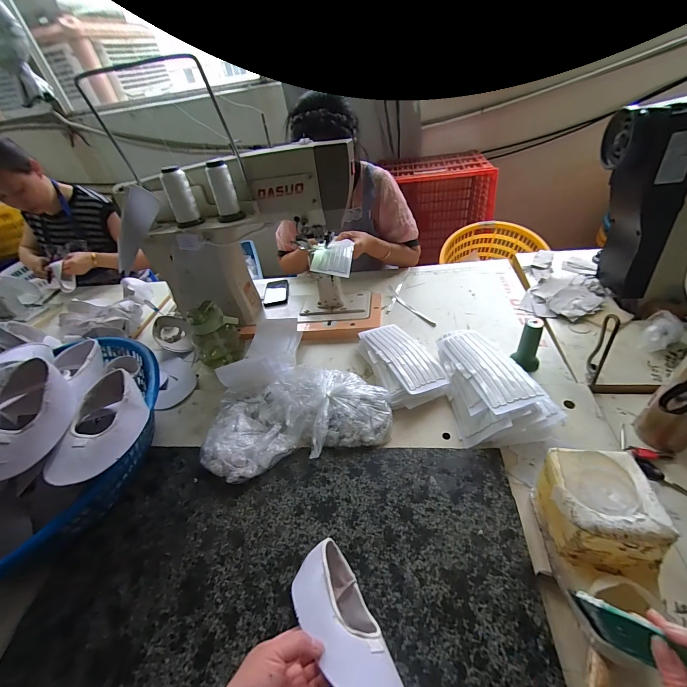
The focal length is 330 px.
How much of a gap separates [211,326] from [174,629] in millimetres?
560

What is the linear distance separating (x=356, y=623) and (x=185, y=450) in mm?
446

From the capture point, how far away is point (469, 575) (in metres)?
0.45

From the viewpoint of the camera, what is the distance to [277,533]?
0.53 meters

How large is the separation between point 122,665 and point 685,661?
61.4cm

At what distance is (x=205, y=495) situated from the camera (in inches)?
23.19

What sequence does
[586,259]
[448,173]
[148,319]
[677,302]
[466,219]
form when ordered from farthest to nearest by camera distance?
[466,219], [448,173], [148,319], [586,259], [677,302]

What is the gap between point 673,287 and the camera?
733 millimetres

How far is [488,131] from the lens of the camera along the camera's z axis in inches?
66.58

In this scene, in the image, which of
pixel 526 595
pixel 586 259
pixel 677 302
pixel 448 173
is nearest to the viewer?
pixel 526 595

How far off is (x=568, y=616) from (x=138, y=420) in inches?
26.68

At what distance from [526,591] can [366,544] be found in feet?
0.72

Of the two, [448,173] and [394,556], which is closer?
[394,556]

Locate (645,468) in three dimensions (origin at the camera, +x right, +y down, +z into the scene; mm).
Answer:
(523, 217, 564)

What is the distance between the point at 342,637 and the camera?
360 millimetres

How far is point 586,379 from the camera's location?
687 millimetres

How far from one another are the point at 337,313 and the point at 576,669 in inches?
30.94

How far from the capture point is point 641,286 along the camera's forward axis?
0.77 metres

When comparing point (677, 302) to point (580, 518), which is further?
point (677, 302)

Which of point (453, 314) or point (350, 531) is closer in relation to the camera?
point (350, 531)

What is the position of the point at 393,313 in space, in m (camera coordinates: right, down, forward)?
(0.143, -0.087, 0.937)

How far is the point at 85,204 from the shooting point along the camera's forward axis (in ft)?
3.86

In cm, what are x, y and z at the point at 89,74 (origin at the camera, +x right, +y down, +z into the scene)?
(-143.9, -152.1, 183.8)
